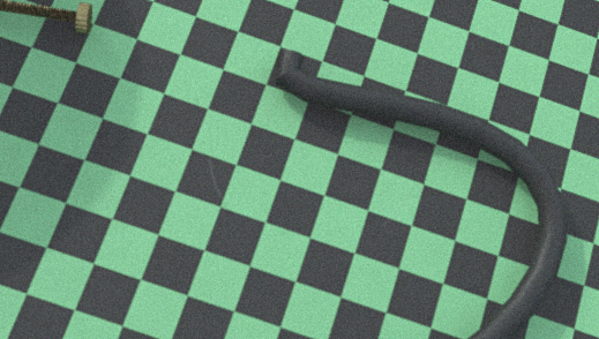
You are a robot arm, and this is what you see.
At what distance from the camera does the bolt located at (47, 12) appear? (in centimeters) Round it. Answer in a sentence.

The bolt located at (47, 12) is at a depth of 21 cm.

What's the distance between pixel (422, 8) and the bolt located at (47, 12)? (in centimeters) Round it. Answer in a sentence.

Between pixel (422, 8) and the bolt located at (47, 12), the distance is 9 cm.

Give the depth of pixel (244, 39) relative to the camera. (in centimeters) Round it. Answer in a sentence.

The camera sees pixel (244, 39) at a depth of 22 cm.

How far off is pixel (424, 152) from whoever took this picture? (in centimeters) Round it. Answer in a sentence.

Pixel (424, 152) has a depth from the camera of 22 cm.

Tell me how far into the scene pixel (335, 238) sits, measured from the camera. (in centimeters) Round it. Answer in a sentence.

Relative to the camera, pixel (335, 238) sits at a depth of 21 cm.

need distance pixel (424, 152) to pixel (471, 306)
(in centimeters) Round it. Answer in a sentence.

The distance of pixel (424, 152) from pixel (471, 306) is about 4 cm.

